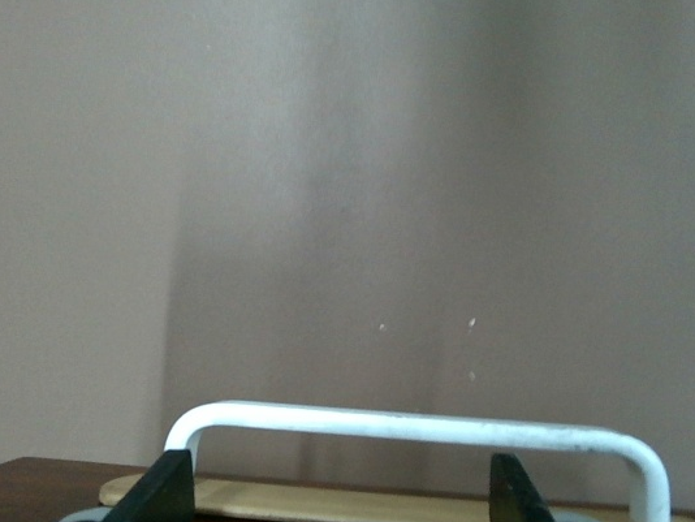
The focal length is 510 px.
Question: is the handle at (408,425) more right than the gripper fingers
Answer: Yes

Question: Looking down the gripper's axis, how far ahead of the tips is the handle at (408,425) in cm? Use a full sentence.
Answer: The approach-axis offset between the TCP and the handle at (408,425) is 2.1 cm.

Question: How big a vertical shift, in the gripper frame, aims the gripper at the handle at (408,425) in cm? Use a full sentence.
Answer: For the arm to point straight at the handle at (408,425), its up/down shift in the gripper's own frame is 1.1 cm up.

